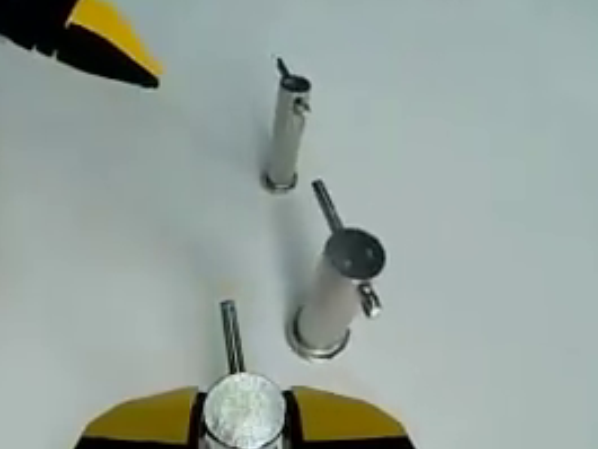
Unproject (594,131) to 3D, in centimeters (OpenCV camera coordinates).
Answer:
(24.4, -6.7, 32.9)

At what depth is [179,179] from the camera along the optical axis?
9.30 inches

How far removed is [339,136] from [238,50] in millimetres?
101

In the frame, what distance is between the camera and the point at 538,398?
0.194 meters

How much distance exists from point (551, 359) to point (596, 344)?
3.7cm

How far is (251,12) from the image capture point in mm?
346

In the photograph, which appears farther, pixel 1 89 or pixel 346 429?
pixel 1 89

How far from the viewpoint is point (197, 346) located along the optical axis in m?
0.187

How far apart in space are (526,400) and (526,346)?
2.8 cm

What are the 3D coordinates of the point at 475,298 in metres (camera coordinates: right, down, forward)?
(0.087, 0.037, 0.221)

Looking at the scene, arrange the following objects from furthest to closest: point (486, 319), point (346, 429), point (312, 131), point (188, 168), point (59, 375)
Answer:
point (312, 131), point (188, 168), point (486, 319), point (59, 375), point (346, 429)

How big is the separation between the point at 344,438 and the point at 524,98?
328 mm

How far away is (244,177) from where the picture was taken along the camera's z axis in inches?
9.60

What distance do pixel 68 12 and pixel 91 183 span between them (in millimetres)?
94

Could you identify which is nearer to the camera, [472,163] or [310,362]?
[310,362]

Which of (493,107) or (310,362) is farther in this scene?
(493,107)

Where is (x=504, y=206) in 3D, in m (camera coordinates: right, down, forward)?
(0.121, -0.008, 0.261)

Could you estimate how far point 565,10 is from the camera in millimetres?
482

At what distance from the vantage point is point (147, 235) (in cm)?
21.3

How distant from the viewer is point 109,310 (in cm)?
18.8

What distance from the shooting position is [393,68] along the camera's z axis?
325mm

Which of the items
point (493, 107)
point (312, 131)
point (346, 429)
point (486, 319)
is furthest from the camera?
point (493, 107)

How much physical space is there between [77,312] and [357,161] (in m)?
0.165
